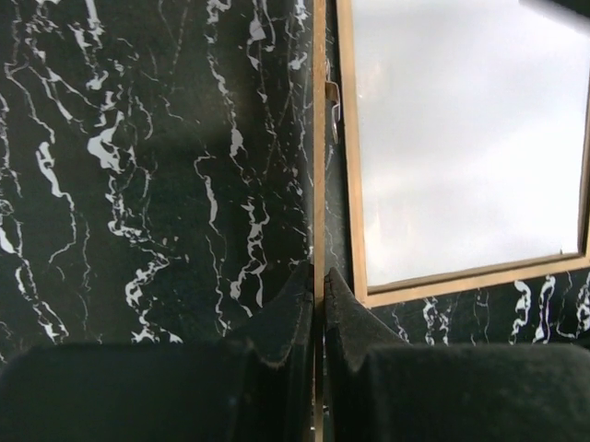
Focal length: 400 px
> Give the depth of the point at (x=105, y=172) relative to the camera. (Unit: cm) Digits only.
40.2
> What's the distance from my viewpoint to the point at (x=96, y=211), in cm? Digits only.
40.9
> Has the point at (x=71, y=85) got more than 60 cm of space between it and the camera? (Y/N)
N
